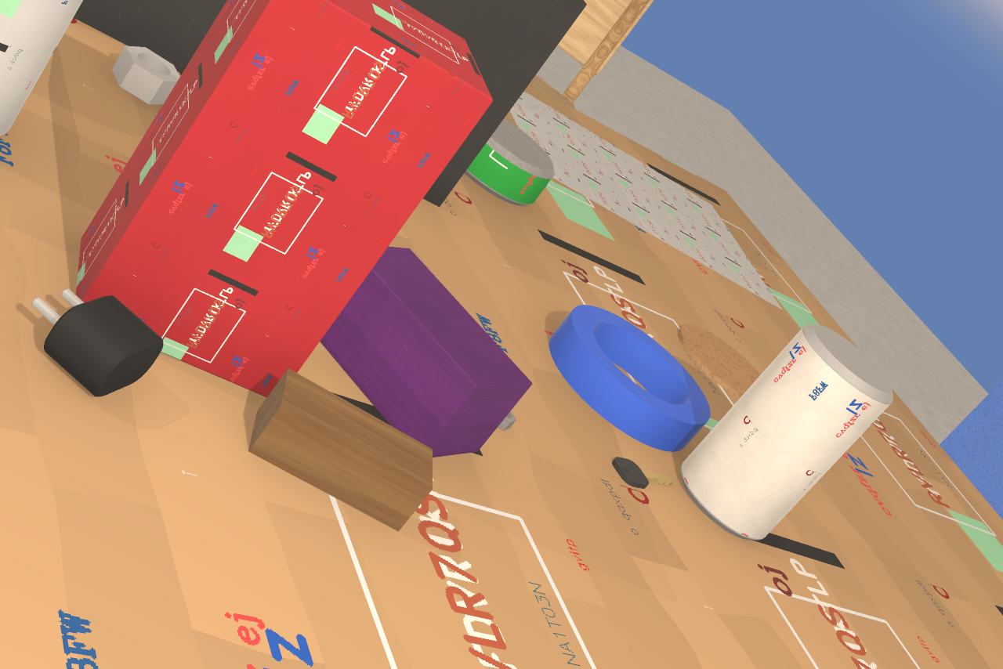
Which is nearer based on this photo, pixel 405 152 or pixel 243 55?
pixel 243 55

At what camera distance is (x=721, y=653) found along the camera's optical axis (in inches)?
27.28

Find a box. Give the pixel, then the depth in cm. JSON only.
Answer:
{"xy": [280, 178], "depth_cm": 55.9}

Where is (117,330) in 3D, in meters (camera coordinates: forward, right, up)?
(0.539, -0.149, 0.002)

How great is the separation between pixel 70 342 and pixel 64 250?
0.094 m

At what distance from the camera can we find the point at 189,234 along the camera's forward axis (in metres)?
0.565

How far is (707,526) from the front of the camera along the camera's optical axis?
80.6 cm

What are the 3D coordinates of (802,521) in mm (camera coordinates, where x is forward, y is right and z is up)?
(909, 197, -123)

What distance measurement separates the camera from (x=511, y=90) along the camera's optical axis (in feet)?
3.004

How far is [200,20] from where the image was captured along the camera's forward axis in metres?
0.840

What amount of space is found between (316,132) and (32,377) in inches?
5.69

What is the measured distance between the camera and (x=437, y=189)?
3.103 ft

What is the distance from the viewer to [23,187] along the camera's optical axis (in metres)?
0.632

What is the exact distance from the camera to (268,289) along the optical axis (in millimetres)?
587

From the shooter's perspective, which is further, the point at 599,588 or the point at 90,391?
the point at 599,588

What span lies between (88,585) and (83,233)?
22.4 cm

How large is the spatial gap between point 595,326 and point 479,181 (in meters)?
0.202

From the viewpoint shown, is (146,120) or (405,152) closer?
(405,152)

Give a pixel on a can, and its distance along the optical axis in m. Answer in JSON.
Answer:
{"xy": [785, 432], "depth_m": 0.788}
